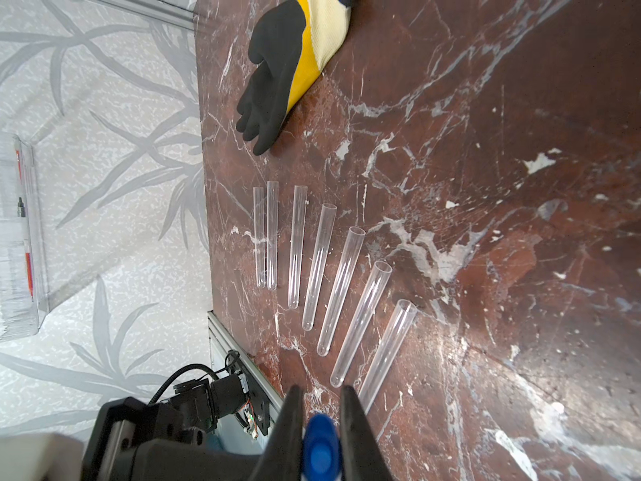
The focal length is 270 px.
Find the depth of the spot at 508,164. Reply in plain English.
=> That's 15.2 cm.
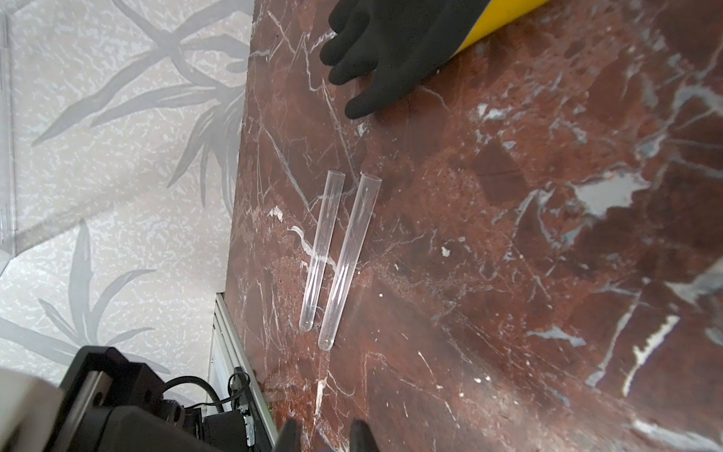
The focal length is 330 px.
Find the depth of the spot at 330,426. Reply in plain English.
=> That's 28.8 cm.
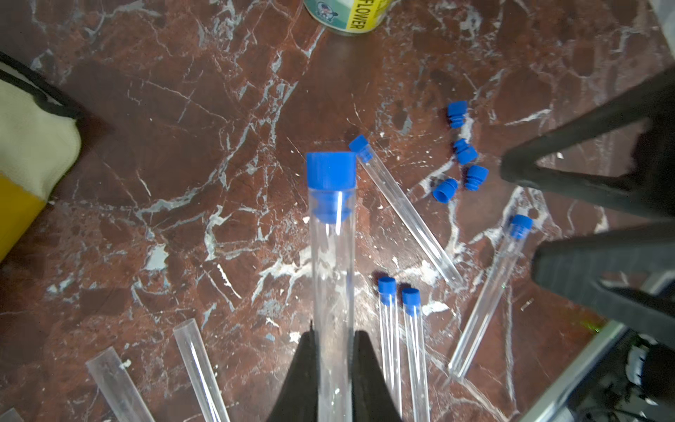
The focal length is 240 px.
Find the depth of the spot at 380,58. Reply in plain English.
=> That's 21.3 cm.
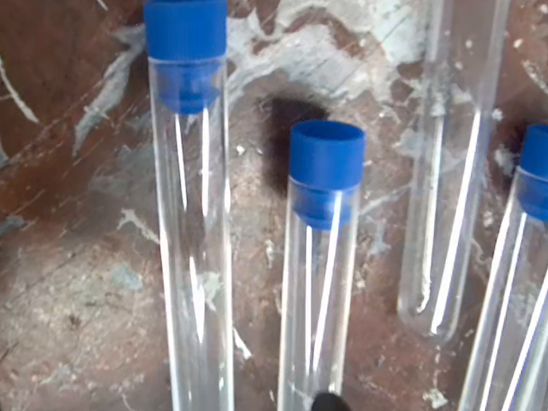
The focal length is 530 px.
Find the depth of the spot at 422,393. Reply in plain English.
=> That's 17.3 cm.
